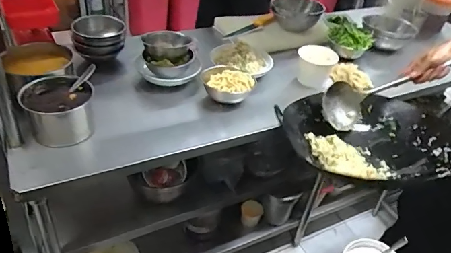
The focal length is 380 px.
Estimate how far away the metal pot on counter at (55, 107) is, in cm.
101.4
